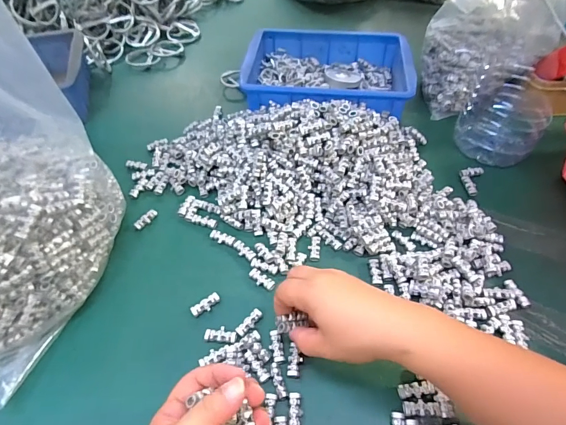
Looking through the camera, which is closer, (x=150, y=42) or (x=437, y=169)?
(x=437, y=169)

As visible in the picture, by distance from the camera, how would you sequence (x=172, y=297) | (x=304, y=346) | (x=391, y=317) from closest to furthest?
(x=391, y=317)
(x=304, y=346)
(x=172, y=297)

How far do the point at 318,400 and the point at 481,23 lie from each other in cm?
60.3

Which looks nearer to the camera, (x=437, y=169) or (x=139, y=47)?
(x=437, y=169)

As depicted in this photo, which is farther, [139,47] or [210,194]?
[139,47]

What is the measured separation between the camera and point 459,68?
0.532 meters

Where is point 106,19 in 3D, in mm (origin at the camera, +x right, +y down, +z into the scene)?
(-340, -371, 708)

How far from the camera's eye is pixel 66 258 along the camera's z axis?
0.344 metres

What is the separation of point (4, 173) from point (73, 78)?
243 mm

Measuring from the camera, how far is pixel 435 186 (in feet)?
1.541

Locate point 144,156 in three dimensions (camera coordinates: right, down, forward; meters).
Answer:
(-0.200, -0.080, 0.529)

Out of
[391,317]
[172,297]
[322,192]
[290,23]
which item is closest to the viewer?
[391,317]

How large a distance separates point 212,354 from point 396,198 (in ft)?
0.867

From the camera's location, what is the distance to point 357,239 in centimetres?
41.1

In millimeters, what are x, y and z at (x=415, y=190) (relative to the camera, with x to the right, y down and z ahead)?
(162, -27, 445)

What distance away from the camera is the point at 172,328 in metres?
0.362

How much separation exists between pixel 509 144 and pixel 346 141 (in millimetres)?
246

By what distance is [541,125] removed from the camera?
46.3cm

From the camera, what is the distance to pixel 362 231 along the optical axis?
403 mm

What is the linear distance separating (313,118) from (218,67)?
0.297 metres

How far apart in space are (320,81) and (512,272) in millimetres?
372

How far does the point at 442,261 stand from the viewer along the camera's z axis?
390 mm

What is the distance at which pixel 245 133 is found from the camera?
469 mm
